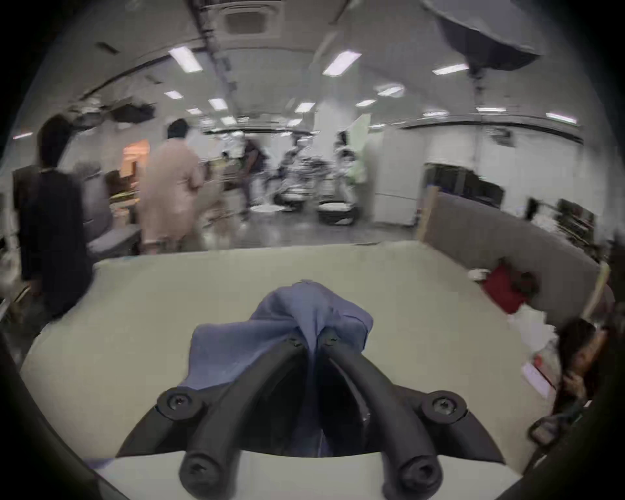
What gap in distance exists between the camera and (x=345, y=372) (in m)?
0.069

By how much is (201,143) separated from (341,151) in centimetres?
573.3

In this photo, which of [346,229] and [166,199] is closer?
[166,199]

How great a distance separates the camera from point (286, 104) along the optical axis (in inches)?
210.92

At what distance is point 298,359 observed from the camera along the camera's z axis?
0.080 meters

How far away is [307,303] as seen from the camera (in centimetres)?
12.2

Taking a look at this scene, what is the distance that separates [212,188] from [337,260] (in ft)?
3.587

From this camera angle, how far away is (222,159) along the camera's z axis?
334.6cm

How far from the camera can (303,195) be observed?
3.615 meters

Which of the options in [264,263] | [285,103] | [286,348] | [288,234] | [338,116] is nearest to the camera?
[286,348]

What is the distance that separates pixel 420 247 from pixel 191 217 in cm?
145.3

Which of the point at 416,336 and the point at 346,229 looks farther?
the point at 346,229

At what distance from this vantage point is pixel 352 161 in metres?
2.691

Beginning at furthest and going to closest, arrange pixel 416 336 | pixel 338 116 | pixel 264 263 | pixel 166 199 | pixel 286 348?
pixel 338 116 → pixel 166 199 → pixel 264 263 → pixel 416 336 → pixel 286 348

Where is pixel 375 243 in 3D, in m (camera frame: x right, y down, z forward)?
(0.358, -0.042, 1.019)

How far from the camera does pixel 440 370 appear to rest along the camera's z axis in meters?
0.302

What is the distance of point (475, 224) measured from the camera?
708 millimetres

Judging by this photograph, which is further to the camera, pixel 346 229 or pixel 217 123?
pixel 217 123

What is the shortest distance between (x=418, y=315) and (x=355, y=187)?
3410 millimetres

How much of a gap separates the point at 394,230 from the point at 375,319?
2992mm

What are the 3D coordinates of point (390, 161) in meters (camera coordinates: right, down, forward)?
(1.298, -1.490, 2.714)

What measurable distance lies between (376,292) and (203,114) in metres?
7.837

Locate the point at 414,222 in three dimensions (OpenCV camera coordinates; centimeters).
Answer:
(196.9, -55.6, 324.7)
